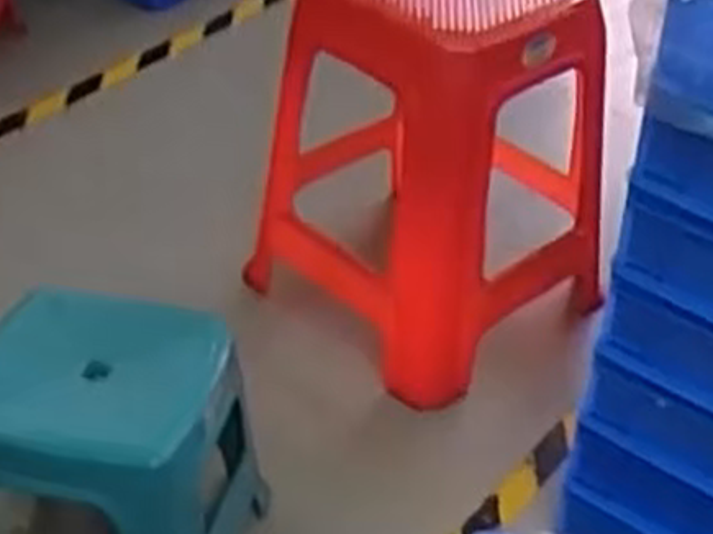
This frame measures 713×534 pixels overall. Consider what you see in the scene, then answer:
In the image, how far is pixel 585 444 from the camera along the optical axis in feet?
4.528

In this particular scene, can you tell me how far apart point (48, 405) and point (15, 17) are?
1.467 metres

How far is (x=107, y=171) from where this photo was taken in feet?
7.270

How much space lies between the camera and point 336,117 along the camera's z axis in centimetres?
194.1

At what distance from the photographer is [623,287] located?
126.9 centimetres

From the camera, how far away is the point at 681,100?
111.2cm

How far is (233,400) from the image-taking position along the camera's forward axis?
1411 millimetres

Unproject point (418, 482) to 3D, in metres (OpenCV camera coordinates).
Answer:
(0.082, 0.279, 1.673)

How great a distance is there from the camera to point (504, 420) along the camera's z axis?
1.705m

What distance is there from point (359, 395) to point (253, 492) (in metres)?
0.272

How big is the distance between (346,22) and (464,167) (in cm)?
22.9

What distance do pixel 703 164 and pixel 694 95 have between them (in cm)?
6.6

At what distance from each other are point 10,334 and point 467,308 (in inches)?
22.46

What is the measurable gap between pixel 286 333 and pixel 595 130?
0.512 meters

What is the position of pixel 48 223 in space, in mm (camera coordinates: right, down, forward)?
(-496, -68, 2177)

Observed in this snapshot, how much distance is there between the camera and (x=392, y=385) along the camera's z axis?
172.7cm

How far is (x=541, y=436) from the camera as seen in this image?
1712 mm

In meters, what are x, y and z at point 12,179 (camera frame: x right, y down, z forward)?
(-0.558, -0.141, 2.200)
